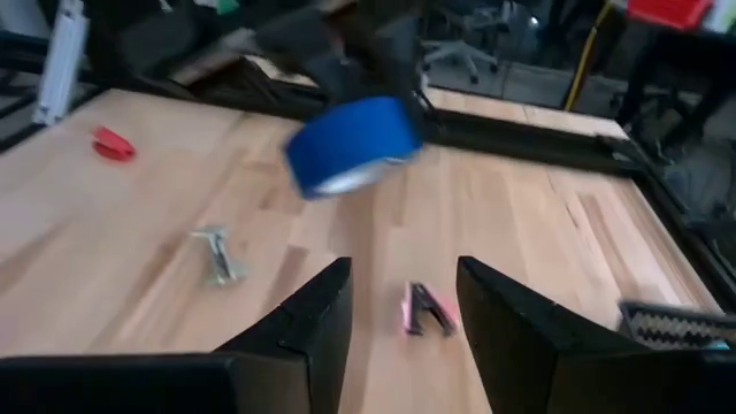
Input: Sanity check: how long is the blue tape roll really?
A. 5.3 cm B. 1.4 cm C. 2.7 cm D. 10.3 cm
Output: A.
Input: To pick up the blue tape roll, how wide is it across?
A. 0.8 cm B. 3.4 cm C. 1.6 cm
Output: B.
